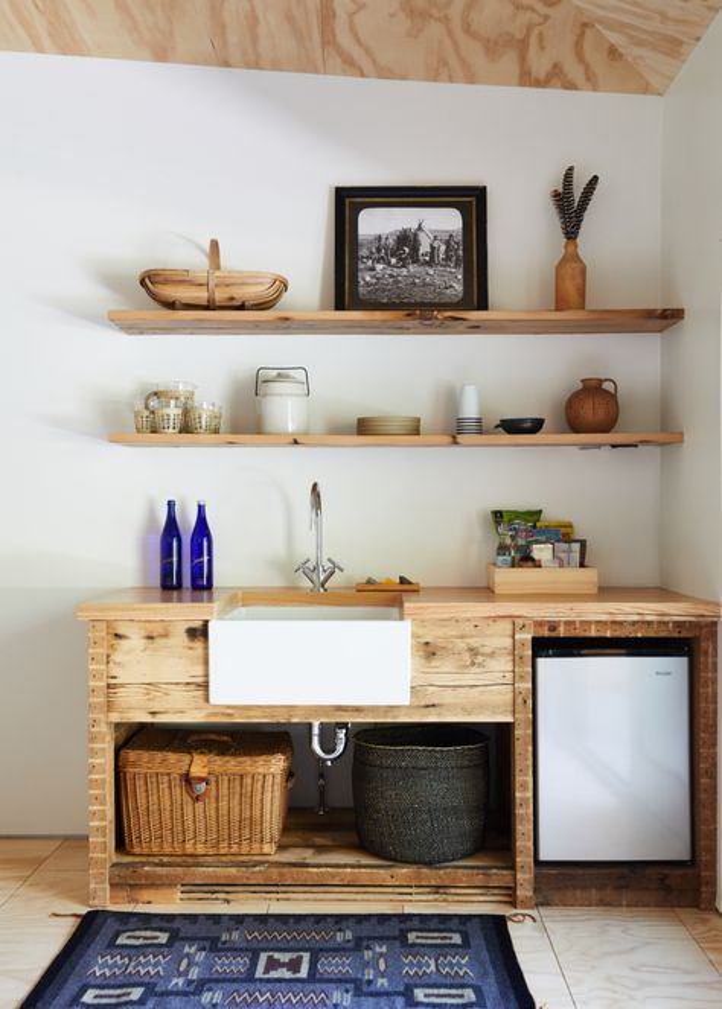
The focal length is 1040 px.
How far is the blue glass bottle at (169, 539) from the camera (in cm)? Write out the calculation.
Edge pixels: (171, 499), (171, 590)
Physical size ≈ 31.5 cm
Size in the image = 590 - 499 = 91 px
Depth = focal length × physical size / size in the image = 1040 × 31.5 / 91 = 360.0 cm
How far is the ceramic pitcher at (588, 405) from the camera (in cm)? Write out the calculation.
Edge pixels: (591, 377), (591, 434)
Physical size ≈ 19.3 cm
Size in the image = 434 - 377 = 57 px
Depth = focal length × physical size / size in the image = 1040 × 19.3 / 57 = 352.1 cm
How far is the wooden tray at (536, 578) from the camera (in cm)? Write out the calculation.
Edge pixels: (487, 581), (598, 581)
Physical size ≈ 36.5 cm
Size in the image = 598 - 487 = 111 px
Depth = focal length × physical size / size in the image = 1040 × 36.5 / 111 = 342.0 cm
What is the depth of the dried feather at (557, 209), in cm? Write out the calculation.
Edge pixels: (552, 190), (562, 225)
Physical size ≈ 12.9 cm
Size in the image = √((562 - 552)² + (225 - 190)²) = 36 px
Depth = focal length × physical size / size in the image = 1040 × 12.9 / 36 = 372.7 cm
